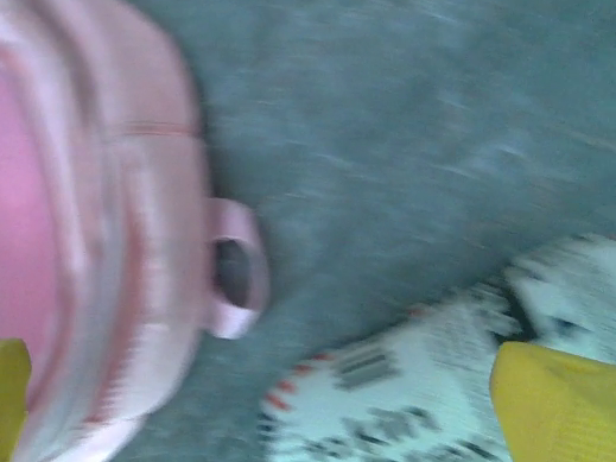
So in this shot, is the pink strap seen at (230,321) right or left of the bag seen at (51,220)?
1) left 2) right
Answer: 2
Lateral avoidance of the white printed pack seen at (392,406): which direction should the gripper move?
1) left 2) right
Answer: 1
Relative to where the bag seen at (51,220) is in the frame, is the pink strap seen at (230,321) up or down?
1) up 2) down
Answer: 2
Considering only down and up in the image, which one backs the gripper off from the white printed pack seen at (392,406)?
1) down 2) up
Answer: 2
